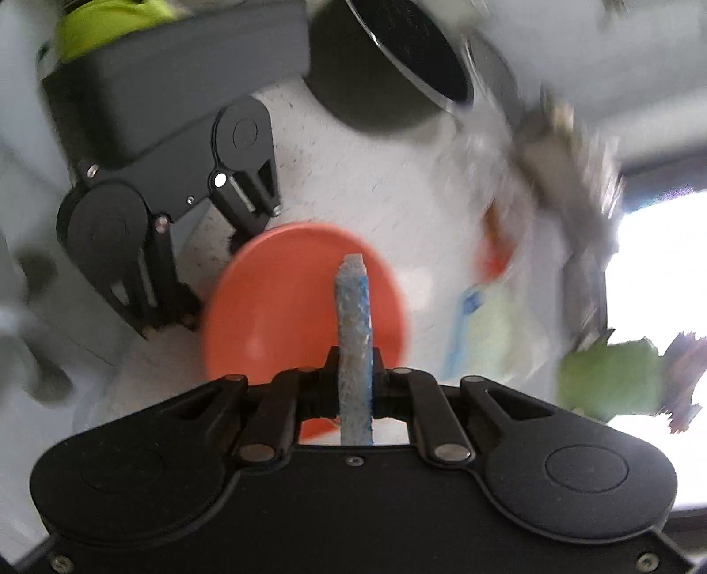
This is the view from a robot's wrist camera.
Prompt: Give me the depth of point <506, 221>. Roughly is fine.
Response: Approx. 19 in.

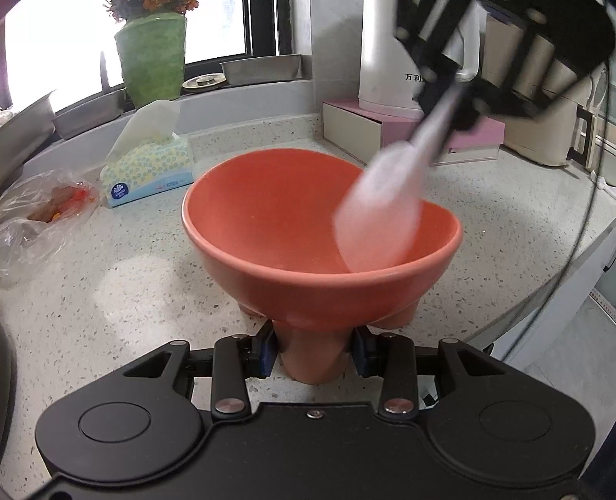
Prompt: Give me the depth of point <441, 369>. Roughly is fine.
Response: Approx. 3 in.

